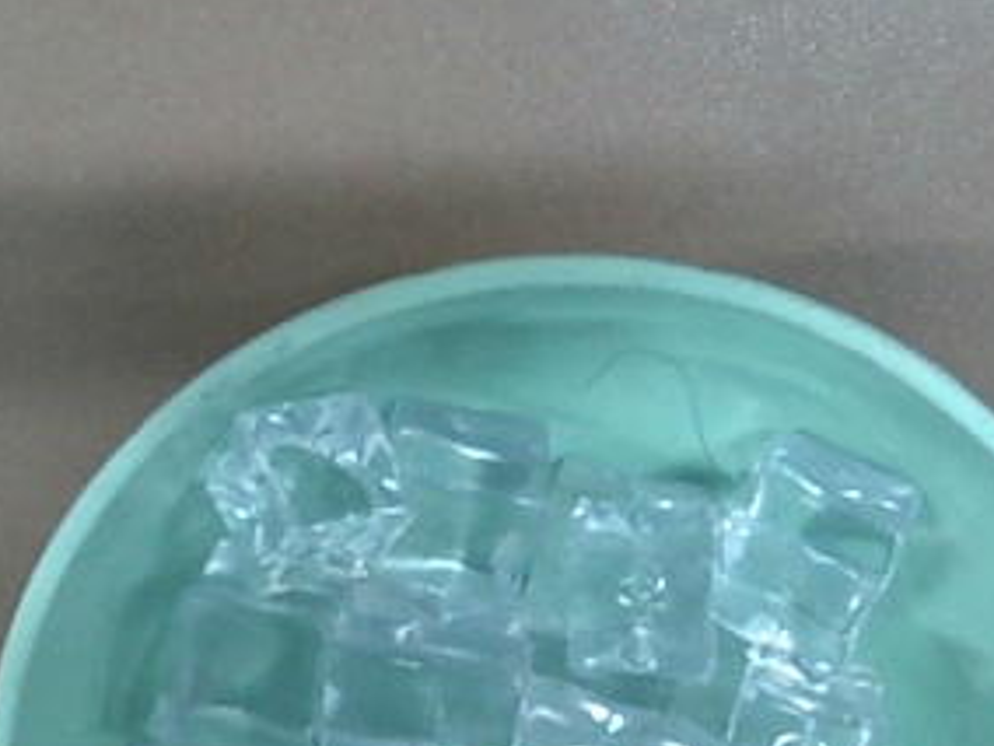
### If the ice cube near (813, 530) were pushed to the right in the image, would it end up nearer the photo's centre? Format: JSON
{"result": "no"}

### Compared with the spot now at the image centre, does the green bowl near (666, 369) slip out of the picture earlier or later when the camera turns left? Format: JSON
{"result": "earlier"}

